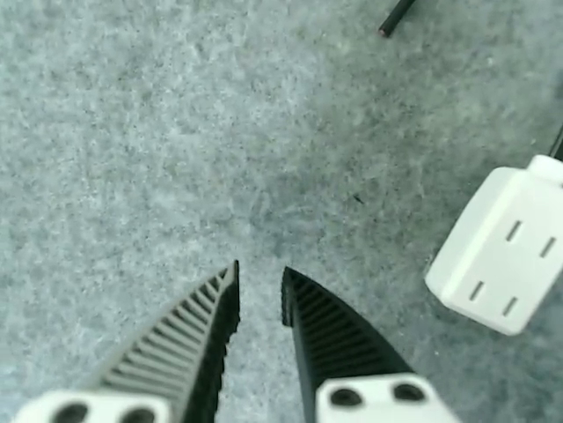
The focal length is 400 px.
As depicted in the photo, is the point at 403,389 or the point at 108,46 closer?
the point at 403,389

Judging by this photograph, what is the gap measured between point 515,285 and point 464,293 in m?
0.014

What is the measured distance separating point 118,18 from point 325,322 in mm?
109

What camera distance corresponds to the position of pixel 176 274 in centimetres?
13.3

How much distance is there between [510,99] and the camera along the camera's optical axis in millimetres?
123

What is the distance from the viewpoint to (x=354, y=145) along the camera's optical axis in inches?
4.97

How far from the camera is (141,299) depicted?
0.135 meters

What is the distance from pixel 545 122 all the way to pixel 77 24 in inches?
5.82

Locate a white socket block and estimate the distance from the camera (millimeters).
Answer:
(501, 251), 111 millimeters

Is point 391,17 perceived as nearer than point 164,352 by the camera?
No

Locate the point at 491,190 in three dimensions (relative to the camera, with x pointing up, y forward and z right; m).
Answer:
(0.005, 0.116, 0.063)

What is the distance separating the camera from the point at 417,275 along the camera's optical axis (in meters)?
0.130

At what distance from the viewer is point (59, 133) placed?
130 millimetres

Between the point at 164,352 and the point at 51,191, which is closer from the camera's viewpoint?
the point at 164,352

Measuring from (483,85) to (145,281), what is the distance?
0.406 feet

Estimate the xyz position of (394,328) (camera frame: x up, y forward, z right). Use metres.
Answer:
(-0.040, 0.132, 0.040)

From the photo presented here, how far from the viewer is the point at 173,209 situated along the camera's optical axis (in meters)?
0.131

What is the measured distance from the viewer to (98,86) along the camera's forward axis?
0.127m
